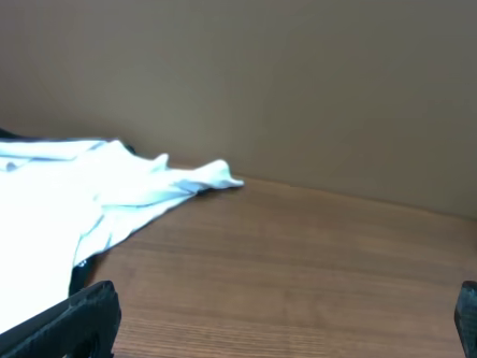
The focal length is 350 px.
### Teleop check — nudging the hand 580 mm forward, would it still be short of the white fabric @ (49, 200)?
Nope

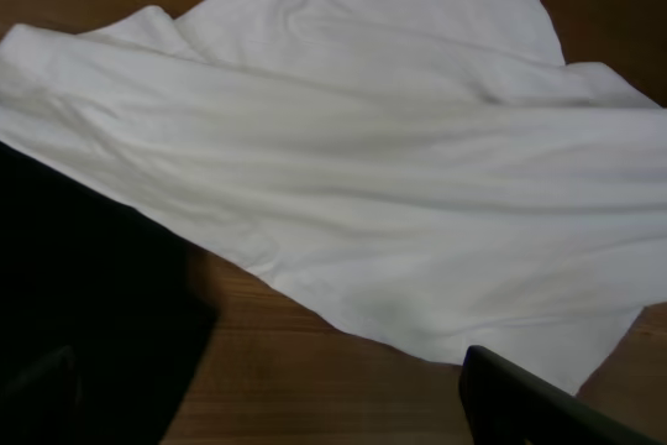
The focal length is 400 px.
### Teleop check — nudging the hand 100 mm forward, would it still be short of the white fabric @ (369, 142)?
Yep

